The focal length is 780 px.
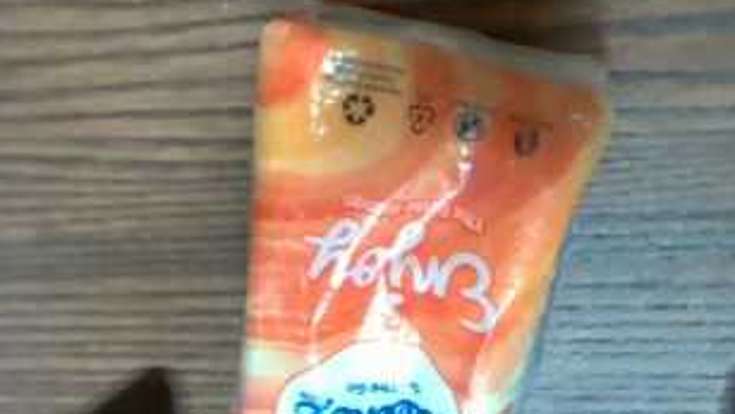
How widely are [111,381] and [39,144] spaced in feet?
0.181

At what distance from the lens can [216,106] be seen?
0.478 feet

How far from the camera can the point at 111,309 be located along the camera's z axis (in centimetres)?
17.1

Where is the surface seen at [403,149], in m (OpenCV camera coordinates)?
(0.005, -0.008, 0.107)

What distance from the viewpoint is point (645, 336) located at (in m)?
0.147

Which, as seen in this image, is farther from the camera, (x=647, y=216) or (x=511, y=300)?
(x=647, y=216)

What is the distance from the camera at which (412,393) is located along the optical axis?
0.123 meters

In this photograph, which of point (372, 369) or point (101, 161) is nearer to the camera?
point (372, 369)

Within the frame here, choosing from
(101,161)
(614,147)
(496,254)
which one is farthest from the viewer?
(101,161)

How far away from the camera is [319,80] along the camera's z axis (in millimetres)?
108

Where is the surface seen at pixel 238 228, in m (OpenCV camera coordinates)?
(-0.025, 0.004, 0.156)

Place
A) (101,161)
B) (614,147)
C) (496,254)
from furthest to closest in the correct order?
(101,161)
(614,147)
(496,254)

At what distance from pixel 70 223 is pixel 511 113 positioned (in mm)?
101

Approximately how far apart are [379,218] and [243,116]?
1.78 inches

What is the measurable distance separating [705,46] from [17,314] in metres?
0.149

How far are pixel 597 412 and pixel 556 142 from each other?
7.6 cm

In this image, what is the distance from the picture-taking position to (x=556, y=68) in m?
0.106

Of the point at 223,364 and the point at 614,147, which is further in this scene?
the point at 223,364

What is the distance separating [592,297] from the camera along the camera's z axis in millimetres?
146

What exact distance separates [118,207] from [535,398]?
0.091m

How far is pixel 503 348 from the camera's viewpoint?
118mm

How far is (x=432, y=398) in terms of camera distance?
12.3 cm

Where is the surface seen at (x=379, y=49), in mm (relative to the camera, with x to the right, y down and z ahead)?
(2, -22, 106)
